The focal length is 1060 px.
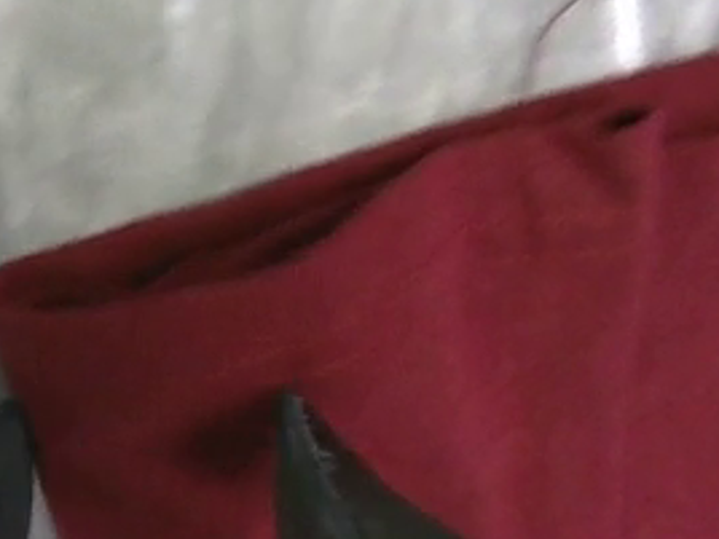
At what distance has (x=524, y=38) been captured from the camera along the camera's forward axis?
0.527 feet

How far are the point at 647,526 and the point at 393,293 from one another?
0.290ft

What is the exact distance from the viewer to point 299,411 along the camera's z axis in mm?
137

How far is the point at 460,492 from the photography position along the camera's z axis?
17.8 cm

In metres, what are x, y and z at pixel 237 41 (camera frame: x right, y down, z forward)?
(-0.016, -0.030, 0.139)

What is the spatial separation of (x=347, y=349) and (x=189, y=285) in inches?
1.04

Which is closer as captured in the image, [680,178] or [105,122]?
[105,122]

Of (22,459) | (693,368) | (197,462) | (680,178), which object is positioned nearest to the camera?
(22,459)

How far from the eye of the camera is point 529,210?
0.541 feet

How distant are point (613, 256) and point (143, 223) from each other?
0.075m

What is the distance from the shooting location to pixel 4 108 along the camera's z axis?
0.419 ft

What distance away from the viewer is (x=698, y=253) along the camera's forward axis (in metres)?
0.188

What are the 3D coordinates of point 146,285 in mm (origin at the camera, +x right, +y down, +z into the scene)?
(-30, 2, 144)

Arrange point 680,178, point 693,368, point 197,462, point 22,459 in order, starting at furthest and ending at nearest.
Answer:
point 693,368, point 680,178, point 197,462, point 22,459

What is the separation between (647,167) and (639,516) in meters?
0.077

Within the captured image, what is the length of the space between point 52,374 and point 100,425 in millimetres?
11

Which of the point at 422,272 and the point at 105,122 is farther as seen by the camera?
the point at 422,272

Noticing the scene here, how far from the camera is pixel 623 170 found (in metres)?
0.165

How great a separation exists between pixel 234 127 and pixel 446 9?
1.36 inches

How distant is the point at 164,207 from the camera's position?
0.470ft

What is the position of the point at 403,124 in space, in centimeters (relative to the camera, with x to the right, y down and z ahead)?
(0.6, -2.1, 15.6)

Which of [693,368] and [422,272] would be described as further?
[693,368]

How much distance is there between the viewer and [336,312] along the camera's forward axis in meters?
0.152
